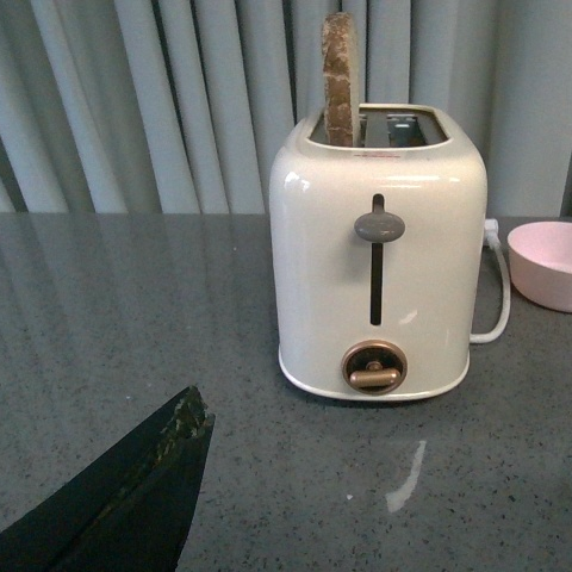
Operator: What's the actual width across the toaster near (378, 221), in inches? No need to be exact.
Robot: Roughly 5 inches.
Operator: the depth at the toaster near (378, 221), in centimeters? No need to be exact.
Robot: About 22 centimeters from the camera.
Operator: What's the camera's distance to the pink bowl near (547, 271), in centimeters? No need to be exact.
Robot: 40 centimeters, roughly.
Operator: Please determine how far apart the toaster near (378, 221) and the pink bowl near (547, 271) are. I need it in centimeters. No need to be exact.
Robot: They're about 23 centimeters apart.
